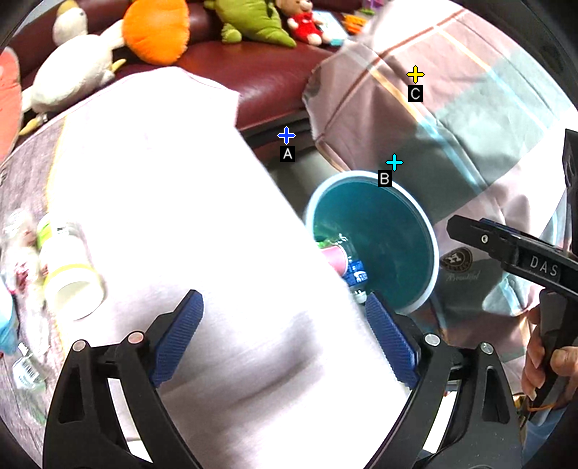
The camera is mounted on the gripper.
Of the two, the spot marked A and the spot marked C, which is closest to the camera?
the spot marked C
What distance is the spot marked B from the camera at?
36.1 cm
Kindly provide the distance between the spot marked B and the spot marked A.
38.0 cm
